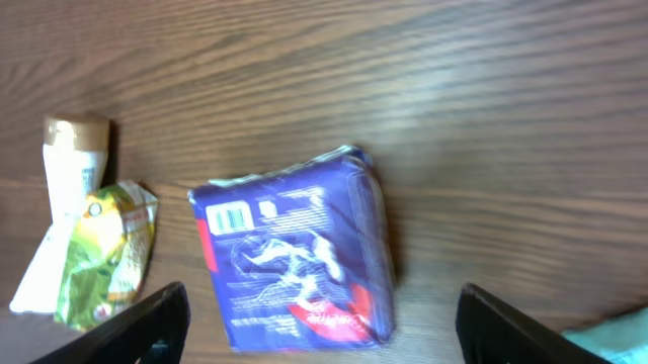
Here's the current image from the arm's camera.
> If the arm must approach the barcode located at (228, 215) from the side without crossing over the green packet located at (111, 241) in the image, should it come from the left or right?
Right
> If the green packet located at (111, 241) and the barcode located at (228, 215) swapped places, on which side of the green packet located at (111, 241) would the barcode located at (228, 215) then be in the image, left or right?
Left
